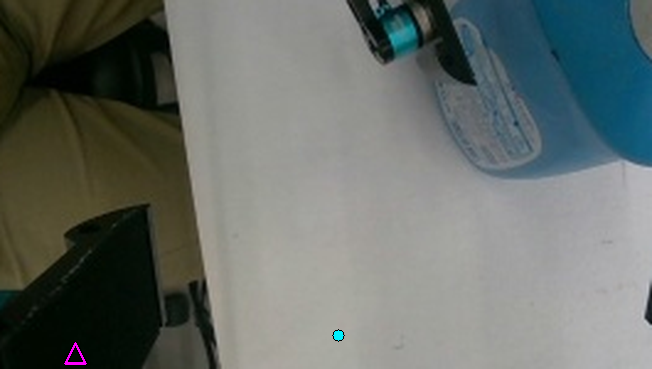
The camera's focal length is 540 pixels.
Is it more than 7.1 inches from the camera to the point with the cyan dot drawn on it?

yes

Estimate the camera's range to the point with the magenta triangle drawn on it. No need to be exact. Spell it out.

three inches

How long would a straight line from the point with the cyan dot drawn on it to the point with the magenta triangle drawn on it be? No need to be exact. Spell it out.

nine inches

